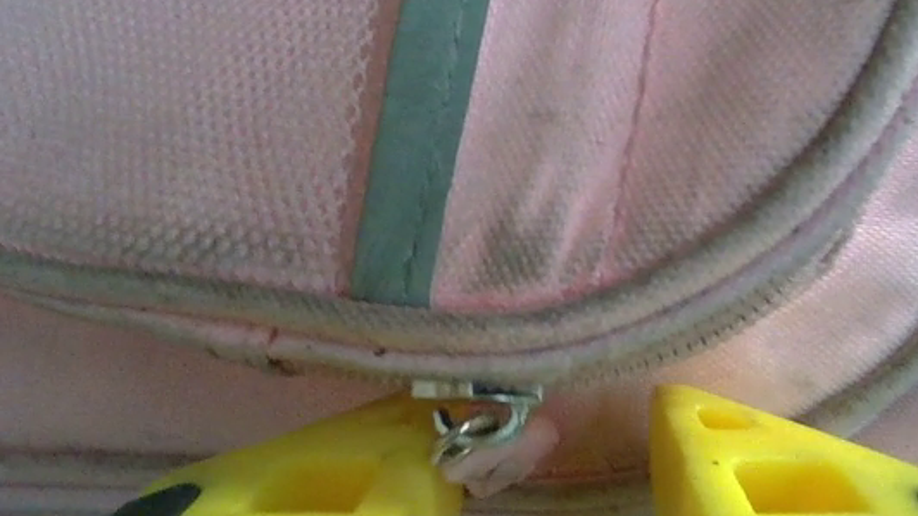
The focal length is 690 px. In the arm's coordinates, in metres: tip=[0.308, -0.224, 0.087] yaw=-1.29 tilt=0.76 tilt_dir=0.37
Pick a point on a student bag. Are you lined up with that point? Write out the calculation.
Student bag: pixel (725, 14)
Going straight down, the gripper lands at: (559, 421)
Gap right in the image ≈ 0.024 m
Gap up in the image ≈ 0.049 m
Image right, in the arm's axes = (cos(yaw), sin(yaw)) = (cos(-1.29), sin(-1.29)) = (0.277, -0.961)
Image up, in the arm's axes = (-sin(yaw), cos(yaw)) = (0.961, 0.277)
Move = gap right × image right + gap up × image up = 0.024 × (0.277, -0.961) + 0.049 × (0.961, 0.277) = (0.054, -0.009) m
Target = tip + move = (0.308, -0.224) + (0.054, -0.009) = (0.362, -0.233) m
Length of the move = √(0.054² + (-0.009)²) = 0.055 m
Lined up (within 0.02 m)? 0.055 ≥ 0.02, so no
